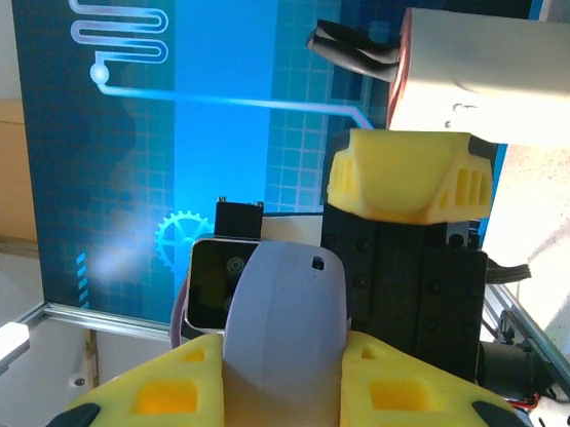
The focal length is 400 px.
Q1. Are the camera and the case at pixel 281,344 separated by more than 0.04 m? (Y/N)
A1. Y

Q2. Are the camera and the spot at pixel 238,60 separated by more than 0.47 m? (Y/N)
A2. Y

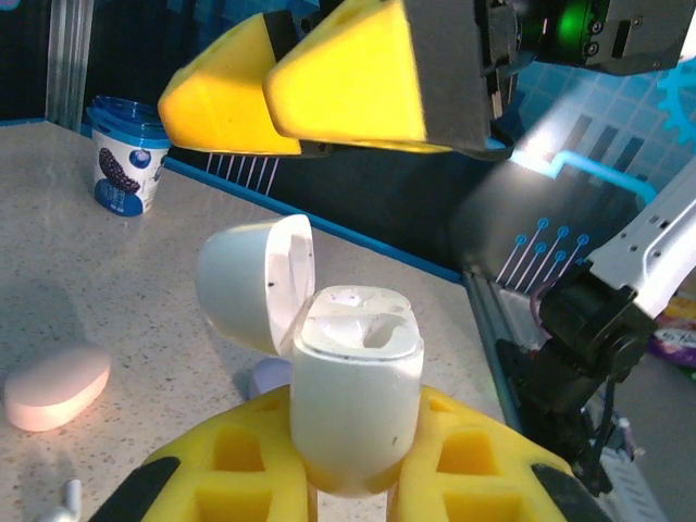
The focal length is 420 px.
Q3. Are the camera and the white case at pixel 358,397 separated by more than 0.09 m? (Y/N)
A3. N

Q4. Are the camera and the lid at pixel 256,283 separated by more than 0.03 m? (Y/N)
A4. Y

